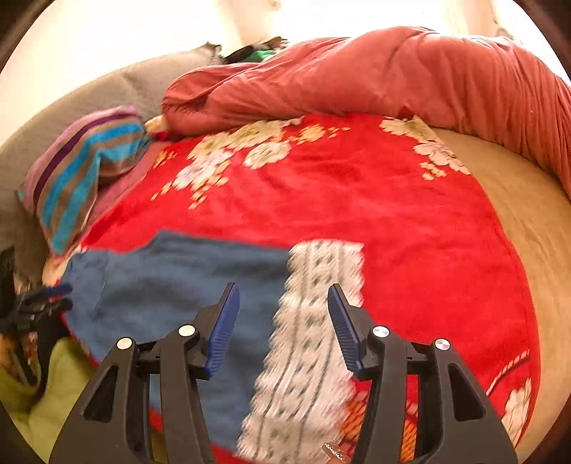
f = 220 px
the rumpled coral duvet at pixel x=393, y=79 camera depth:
0.414 metres.
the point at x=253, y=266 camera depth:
0.232 metres.
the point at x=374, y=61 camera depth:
0.415 metres.
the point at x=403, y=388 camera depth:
0.046 metres.
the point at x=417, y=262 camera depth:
0.186 metres.
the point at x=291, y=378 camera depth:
0.136 metres.
